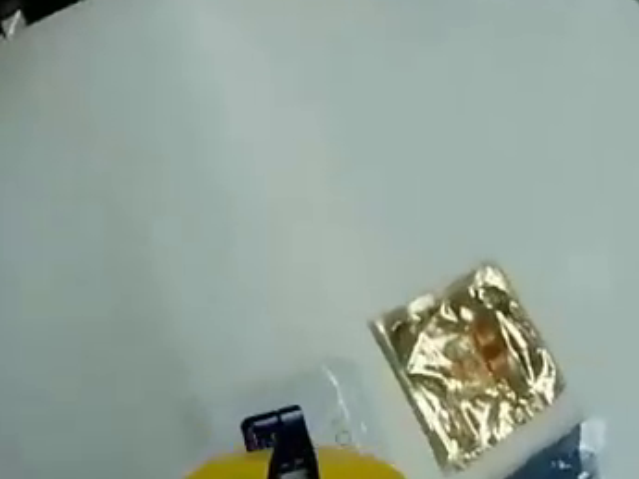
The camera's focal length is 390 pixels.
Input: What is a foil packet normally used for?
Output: It is normally used to hold and protect a small product, such as food.
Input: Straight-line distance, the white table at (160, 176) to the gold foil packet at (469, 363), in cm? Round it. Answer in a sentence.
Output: The distance is about 15 centimeters.
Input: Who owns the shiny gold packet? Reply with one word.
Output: Unknown
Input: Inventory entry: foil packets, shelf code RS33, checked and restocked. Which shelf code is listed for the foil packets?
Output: Shelf code RS33
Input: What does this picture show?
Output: A shiny gold packet, a clear plastic wrapper and part of something blue lie on a white surface, with a yellow and black gripper at the bottom edge.
